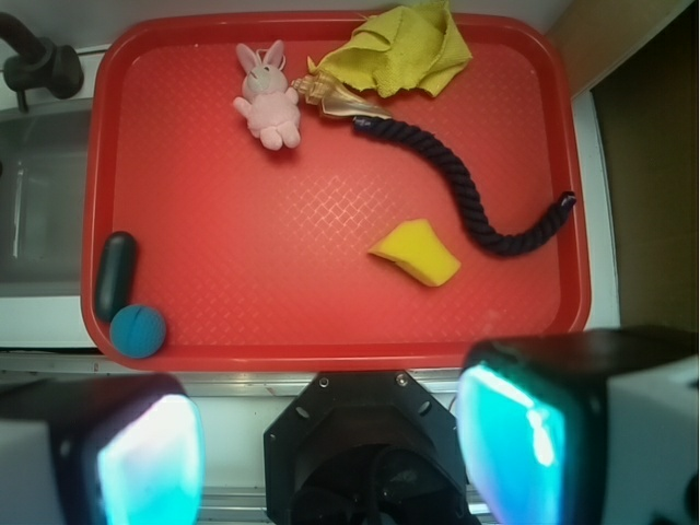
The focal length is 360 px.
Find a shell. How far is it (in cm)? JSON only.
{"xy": [339, 101], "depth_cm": 28.8}
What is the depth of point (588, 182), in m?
0.308
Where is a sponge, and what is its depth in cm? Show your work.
Location: (419, 252)
Edges: (393, 230), (438, 285)
Size in pixels = √((438 − 393)² + (285 − 230)²) = 71 px
True size ≈ 5.3 cm
Distance = focal length × true size ÷ size in pixels = 360 × 5.3 ÷ 71 = 26.9 cm
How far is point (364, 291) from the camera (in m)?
0.295
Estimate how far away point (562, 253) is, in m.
0.298
